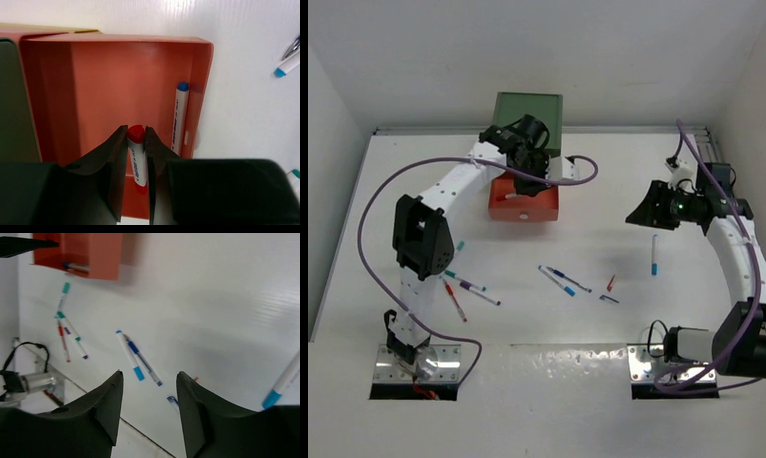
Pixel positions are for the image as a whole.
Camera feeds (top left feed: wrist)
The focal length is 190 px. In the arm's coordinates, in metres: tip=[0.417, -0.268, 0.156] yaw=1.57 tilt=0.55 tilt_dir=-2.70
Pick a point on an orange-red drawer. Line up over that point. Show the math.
Orange-red drawer: at (98, 87)
Spot straight below the gripper: (153, 101)
Error right in the image ≈ -0.060 m
Error up in the image ≈ 0.014 m
Image right, in the arm's axes = (cos(yaw), sin(yaw)) = (cos(1.57), sin(1.57)) = (0.001, 1.000)
Image up, in the arm's axes = (-sin(yaw), cos(yaw)) = (-1.000, 0.001)
Move = error right × image right + error up × image up = -0.060 × (0.001, 1.000) + 0.014 × (-1.000, 0.001) = (-0.014, -0.060) m
Target = tip + move = (0.417, -0.268) + (-0.014, -0.060) = (0.403, -0.328) m
Length of the move = √((-0.014)² + (-0.060)²) = 0.062 m
Lined up to begin with (within 0.02 m)? 0.062 ≥ 0.02, so no
